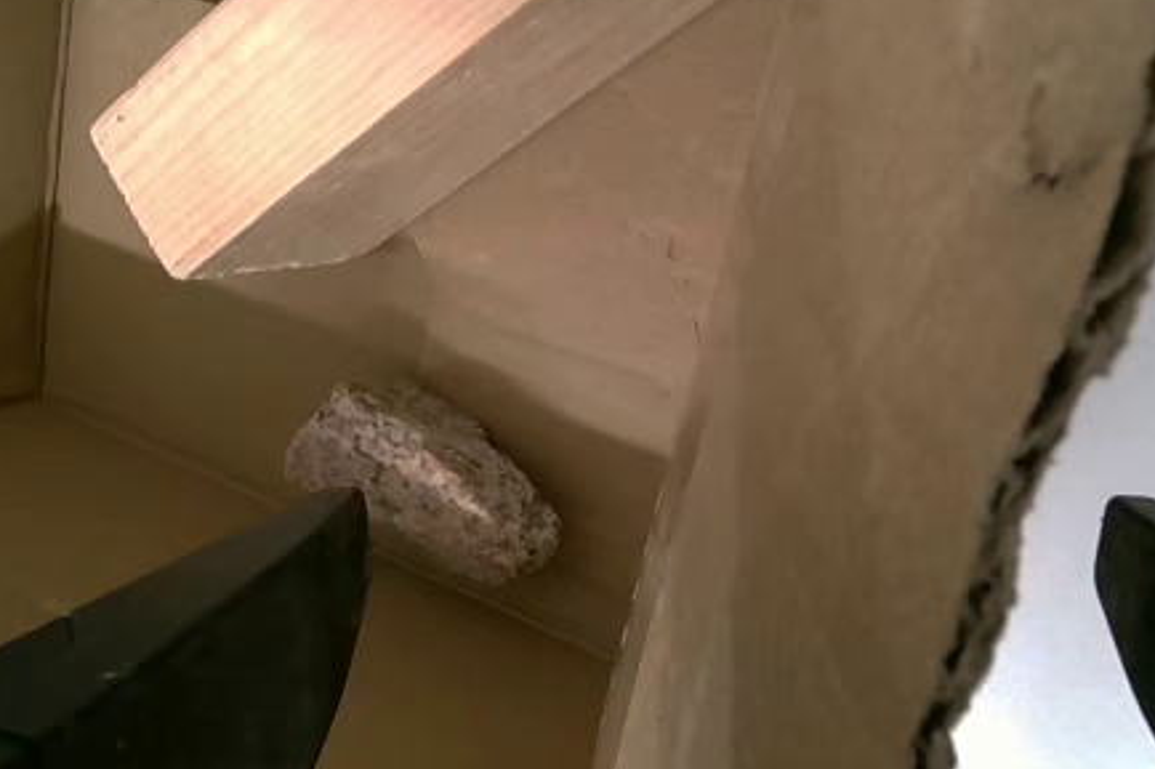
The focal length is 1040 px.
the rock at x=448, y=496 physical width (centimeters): 4
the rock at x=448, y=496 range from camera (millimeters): 227
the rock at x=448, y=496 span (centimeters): 6
